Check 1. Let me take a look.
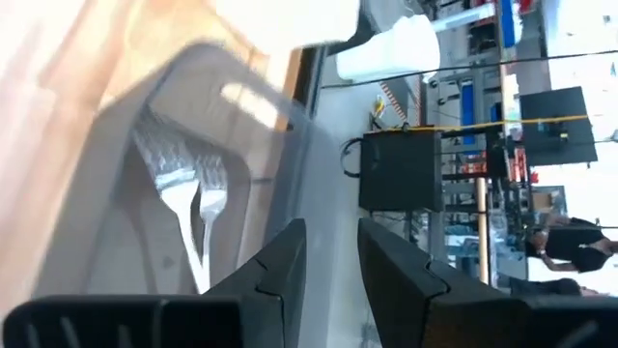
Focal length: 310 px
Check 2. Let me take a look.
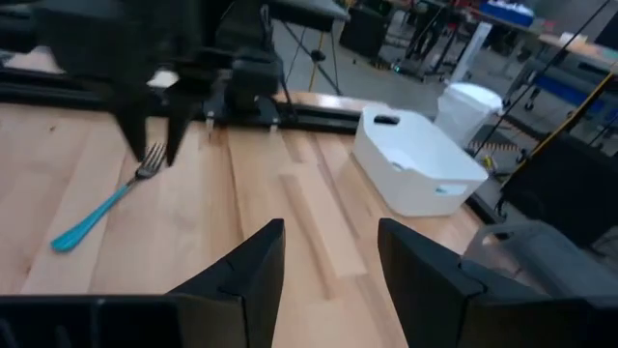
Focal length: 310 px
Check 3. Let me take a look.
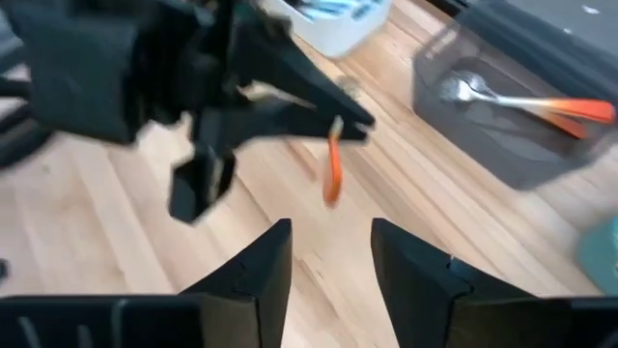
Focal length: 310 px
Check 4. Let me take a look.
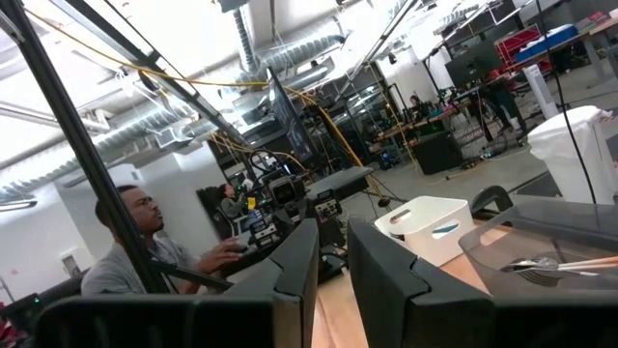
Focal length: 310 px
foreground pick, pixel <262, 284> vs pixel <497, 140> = Pixel <262, 284>
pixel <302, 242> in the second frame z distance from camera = 36.8cm
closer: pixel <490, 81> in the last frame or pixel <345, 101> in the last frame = Pixel <490, 81> in the last frame
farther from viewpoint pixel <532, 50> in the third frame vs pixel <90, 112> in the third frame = Pixel <532, 50> in the third frame
